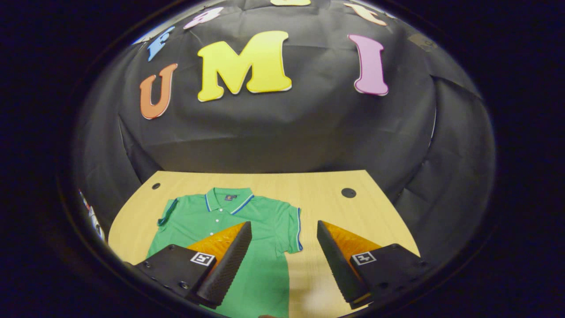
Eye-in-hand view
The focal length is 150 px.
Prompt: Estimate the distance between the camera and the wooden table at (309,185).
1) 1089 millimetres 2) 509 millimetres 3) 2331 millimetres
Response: 2

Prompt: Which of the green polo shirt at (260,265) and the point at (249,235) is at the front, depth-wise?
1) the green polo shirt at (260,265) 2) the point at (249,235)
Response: 2

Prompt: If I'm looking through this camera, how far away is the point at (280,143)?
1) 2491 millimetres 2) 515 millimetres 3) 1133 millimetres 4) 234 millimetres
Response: 2

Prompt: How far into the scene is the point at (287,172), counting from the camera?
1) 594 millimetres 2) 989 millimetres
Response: 1

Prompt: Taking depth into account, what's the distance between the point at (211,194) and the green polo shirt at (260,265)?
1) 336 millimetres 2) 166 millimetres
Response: 1

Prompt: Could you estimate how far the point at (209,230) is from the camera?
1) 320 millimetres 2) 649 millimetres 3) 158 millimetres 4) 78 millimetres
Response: 1

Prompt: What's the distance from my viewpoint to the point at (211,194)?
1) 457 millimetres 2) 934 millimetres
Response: 1

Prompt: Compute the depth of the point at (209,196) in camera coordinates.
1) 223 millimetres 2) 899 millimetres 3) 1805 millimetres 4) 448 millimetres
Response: 4

